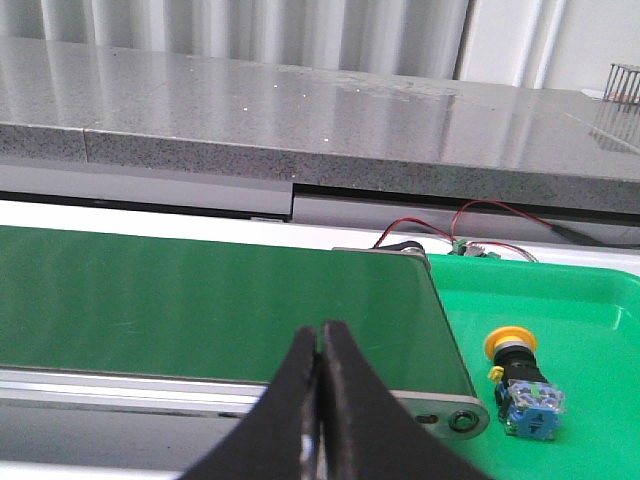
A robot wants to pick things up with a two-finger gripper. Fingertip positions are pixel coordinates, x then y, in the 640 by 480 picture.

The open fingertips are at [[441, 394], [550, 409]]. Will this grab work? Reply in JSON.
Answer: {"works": false, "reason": "blocked"}

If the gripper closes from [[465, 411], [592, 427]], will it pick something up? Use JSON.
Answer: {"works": true}

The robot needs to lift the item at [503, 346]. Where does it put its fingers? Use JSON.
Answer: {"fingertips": [[481, 348], [555, 443]]}

